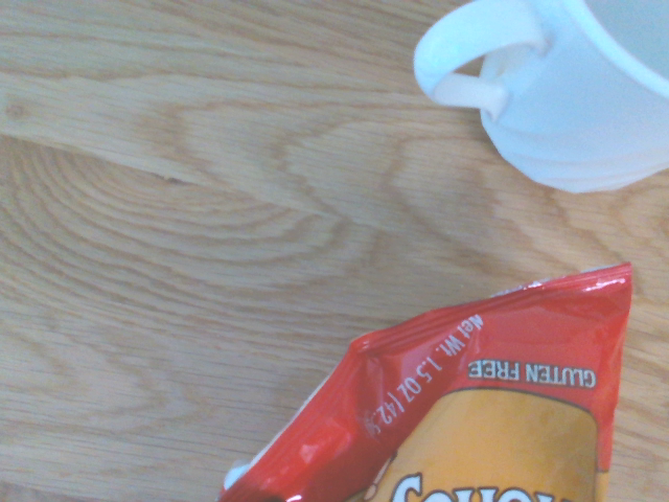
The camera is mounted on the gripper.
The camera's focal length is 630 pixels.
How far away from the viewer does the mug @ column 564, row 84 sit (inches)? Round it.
6
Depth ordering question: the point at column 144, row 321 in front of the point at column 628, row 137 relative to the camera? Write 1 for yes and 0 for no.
0
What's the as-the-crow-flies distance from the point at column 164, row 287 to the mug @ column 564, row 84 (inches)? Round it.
5
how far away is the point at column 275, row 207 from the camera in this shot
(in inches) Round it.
8
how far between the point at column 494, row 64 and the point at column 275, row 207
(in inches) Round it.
3
